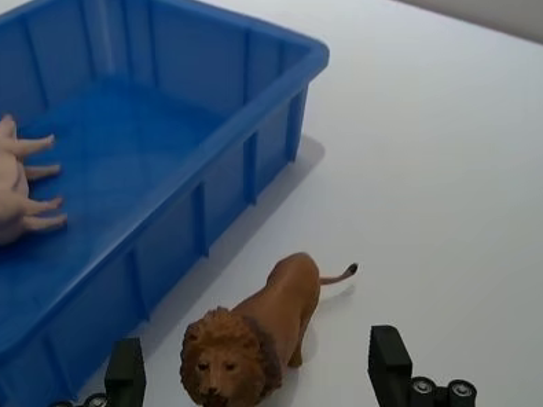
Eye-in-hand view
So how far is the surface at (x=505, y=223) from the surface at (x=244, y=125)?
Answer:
16.8cm
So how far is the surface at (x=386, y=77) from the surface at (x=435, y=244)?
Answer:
17.2cm
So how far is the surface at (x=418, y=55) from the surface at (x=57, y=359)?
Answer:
37.3cm
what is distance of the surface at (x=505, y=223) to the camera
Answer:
31.6cm
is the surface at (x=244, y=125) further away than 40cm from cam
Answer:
no
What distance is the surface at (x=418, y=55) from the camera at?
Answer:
45.2cm
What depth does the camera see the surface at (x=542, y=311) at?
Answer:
27.3cm
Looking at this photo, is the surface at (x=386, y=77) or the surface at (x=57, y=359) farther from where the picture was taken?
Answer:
the surface at (x=386, y=77)
